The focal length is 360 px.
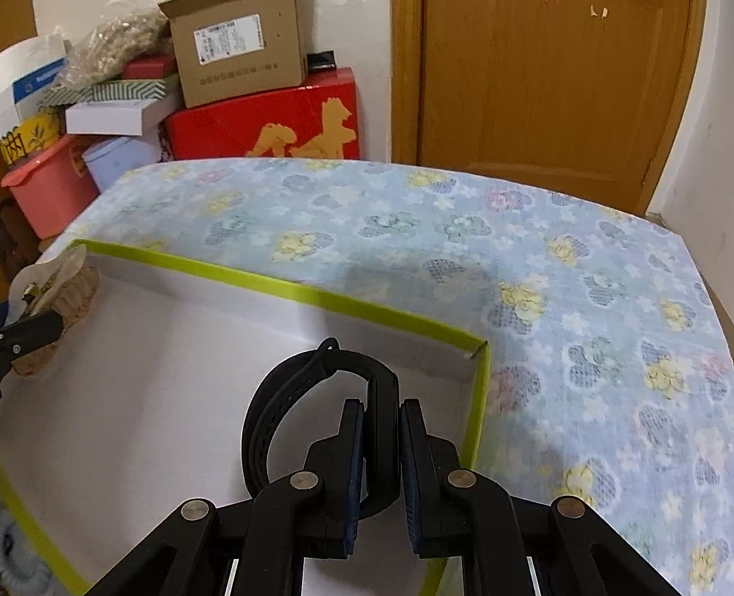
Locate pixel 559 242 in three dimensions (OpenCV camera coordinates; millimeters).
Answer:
(126, -38, 209)

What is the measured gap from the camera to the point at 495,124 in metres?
0.78

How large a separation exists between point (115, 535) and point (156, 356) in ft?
0.31

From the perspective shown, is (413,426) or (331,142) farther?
(331,142)

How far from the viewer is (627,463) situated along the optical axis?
11.2 cm

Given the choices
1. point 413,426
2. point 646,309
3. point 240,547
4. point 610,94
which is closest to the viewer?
point 240,547

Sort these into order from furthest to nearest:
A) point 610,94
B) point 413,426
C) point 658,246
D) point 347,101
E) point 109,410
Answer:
point 610,94 > point 347,101 > point 658,246 > point 109,410 > point 413,426

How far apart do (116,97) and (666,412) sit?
85.7 cm

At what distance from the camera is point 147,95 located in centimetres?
49.5

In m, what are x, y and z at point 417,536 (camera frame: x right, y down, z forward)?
(0.010, 0.048, 0.060)

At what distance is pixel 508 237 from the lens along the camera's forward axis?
8.36 inches

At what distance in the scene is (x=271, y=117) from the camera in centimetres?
62.0

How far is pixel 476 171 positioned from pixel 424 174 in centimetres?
70.4

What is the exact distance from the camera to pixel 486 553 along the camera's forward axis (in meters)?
0.05

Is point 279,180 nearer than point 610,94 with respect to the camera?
Yes

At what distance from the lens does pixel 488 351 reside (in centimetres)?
11.9

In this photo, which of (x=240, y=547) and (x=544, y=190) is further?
(x=544, y=190)

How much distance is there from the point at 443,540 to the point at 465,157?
92.5 cm

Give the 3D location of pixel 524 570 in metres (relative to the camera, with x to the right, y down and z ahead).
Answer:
(0.027, 0.047, 0.043)

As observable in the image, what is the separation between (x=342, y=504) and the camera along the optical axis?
0.221ft

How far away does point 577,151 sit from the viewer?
0.81m

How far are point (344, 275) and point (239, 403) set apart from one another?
88 mm

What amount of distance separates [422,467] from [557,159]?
40.21 inches
